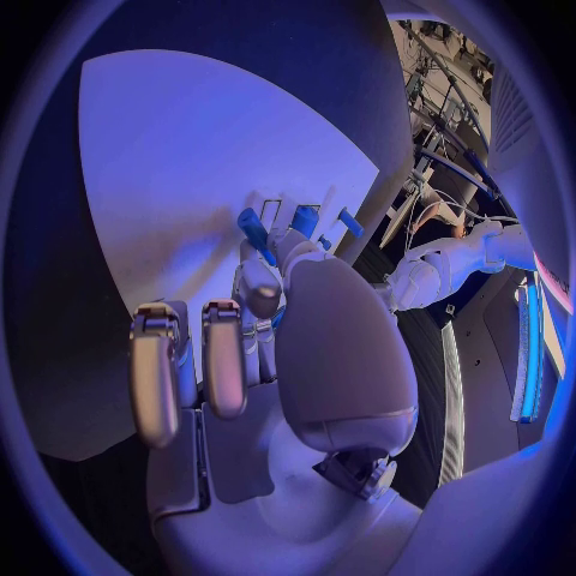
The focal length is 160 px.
### Is the point at column 259, row 144 nearer to the camera than the point at column 369, row 250, or the other way round?
point at column 259, row 144

### More than 5 centimetres between the camera and the point at column 289, row 161? (yes/no)
yes

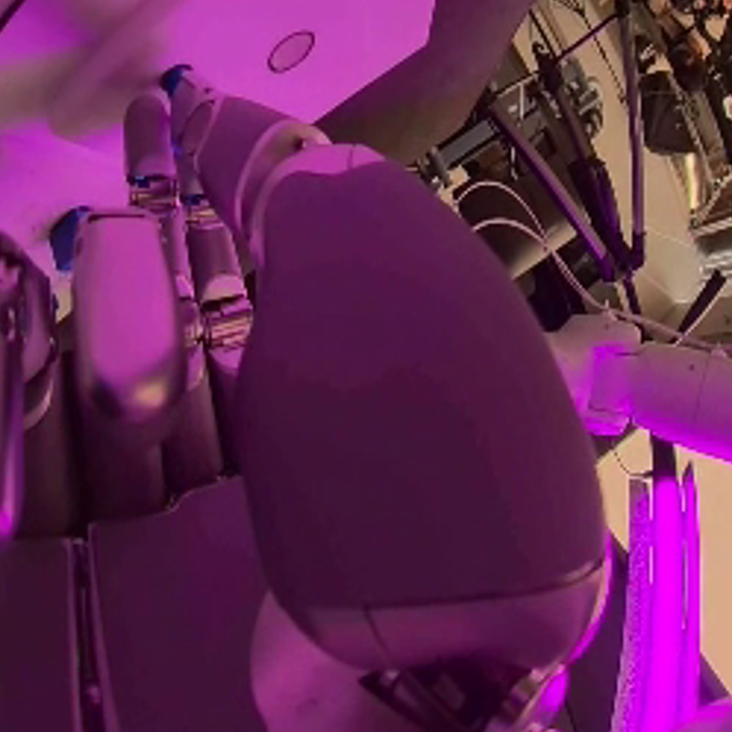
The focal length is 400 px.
### Is the point at column 398, row 54 nearer to the camera than the point at column 368, row 110, or the other way round?
point at column 398, row 54

### More than 30 centimetres between the camera and the point at column 354, row 36? (yes/no)
no

